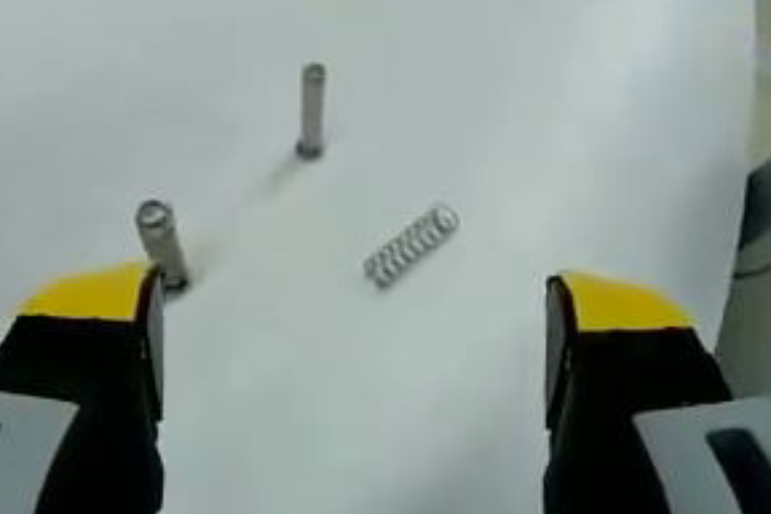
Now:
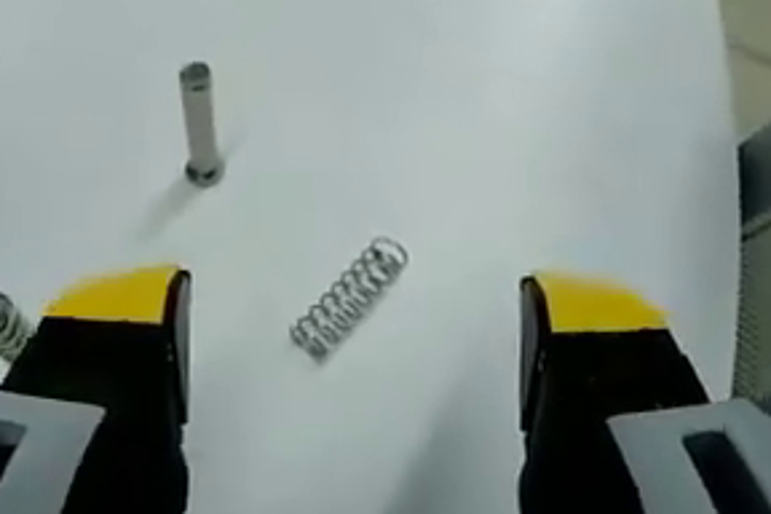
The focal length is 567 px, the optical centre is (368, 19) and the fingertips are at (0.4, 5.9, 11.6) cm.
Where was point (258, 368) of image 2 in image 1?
[331, 297]
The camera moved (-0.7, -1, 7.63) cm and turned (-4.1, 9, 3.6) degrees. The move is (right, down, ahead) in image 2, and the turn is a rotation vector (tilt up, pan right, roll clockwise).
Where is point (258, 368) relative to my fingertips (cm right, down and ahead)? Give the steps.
Match in image 1: (331, 297)
Lens distortion: too large to triangulate
Depth by eye ≈ 16.3 cm
Right of the camera ≈ -3.7 cm
Down from the camera ≈ 11.8 cm
Offset = (right, down, depth) - fingertips = (-3.7, 11.8, 16.3) - (0.4, 5.9, 11.6) = (-4.1, 5.9, 4.7) cm
Between the fingers? no
